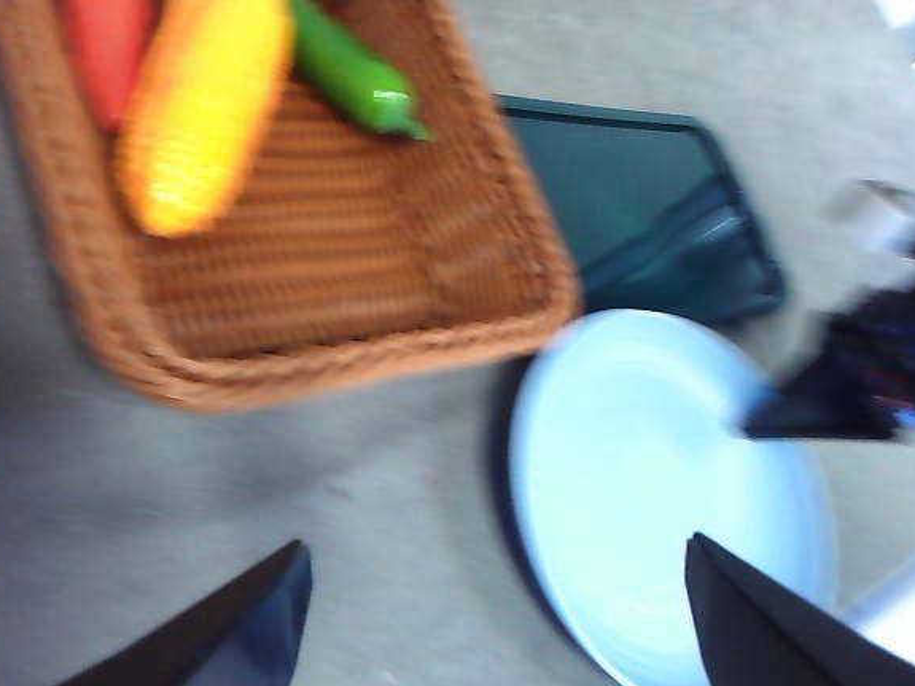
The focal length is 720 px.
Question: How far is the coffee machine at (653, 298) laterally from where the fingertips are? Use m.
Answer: Not in frame

Question: Give a pixel on the green vegetable, and its distance along the optical axis in m.
Answer: (354, 72), 0.341 meters

Question: The corn — how far ahead of the fingertips along the approach axis? Use m.
Answer: About 0.187 meters

Question: Compute the distance between the fingertips and the black tray. Use m.
Answer: About 0.397 meters

